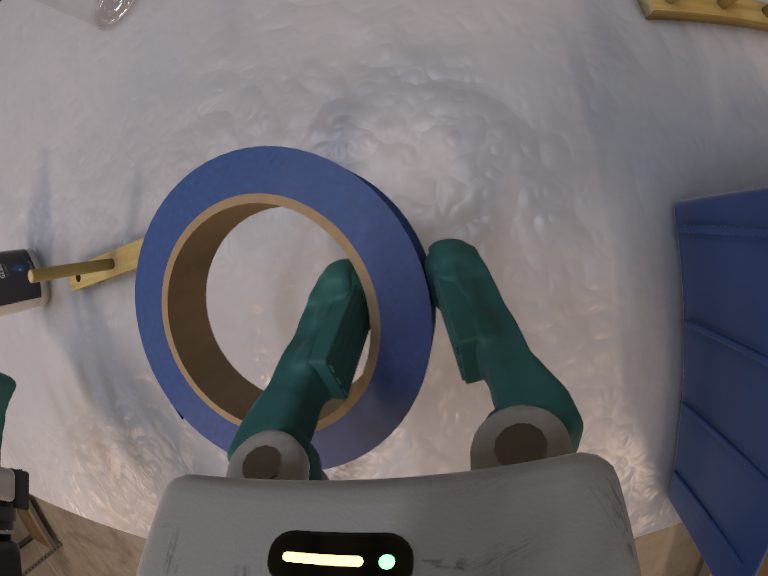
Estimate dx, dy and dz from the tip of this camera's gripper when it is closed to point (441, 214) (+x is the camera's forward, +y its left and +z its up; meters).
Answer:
(0.096, -0.028, 0.040)

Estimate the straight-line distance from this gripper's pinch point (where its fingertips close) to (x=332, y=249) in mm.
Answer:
119

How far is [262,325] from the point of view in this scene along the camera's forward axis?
0.822ft

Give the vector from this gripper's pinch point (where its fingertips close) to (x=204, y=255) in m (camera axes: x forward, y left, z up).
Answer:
(0.016, 0.075, 0.010)

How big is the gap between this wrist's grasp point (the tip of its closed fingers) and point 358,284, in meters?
0.016

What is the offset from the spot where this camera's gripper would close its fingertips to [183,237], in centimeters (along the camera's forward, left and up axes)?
(-0.3, 7.4, 1.5)

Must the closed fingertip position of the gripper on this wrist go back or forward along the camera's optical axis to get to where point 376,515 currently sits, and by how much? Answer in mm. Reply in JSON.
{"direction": "back", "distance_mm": 80}

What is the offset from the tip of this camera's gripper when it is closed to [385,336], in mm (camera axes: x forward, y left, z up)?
(-11, 5, -17)

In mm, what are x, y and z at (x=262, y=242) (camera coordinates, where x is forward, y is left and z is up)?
(242, 79, 30)

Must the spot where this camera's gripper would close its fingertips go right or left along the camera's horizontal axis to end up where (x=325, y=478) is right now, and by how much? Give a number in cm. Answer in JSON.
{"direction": "left", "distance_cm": 1.9}

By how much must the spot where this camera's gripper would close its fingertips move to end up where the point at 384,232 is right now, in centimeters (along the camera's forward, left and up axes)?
(-1.5, 0.5, 1.3)

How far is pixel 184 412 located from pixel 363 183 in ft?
0.358

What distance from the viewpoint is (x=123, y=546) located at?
1.496 metres

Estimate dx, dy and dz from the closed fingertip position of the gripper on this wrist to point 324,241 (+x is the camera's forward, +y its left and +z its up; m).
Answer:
(0.111, 0.042, 0.026)

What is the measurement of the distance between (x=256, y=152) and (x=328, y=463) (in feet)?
0.345

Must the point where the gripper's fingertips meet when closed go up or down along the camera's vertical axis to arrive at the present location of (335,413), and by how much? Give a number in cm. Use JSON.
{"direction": "down", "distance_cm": 4.3}

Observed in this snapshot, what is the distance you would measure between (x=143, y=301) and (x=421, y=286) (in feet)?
0.341

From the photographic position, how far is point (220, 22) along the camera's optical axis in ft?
0.734

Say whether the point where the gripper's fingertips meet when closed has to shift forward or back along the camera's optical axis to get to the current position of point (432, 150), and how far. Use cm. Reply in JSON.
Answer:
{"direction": "forward", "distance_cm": 9.2}

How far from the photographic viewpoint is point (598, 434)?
0.723ft
